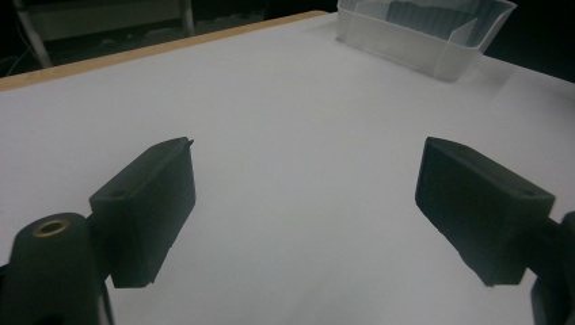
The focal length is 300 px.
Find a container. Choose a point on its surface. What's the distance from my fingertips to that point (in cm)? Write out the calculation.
Where the fingertips would meet: pixel (300, 149), depth ≈ 10.8 cm
Container: pixel (431, 38), depth ≈ 40.4 cm
Forward = object depth − fingertip depth = 40.4 − 10.8 = 29.6 cm
Right of the fingertips ≈ 19.5 cm
Down from the fingertips ≈ -16.7 cm
Straight-line distance = √(forward² + right² + down²) = √(29.6² + 19.5² + (-16.7)²) = 39.2 cm
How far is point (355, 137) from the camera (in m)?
0.302
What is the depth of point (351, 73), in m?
0.416
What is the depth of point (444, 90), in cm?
40.7
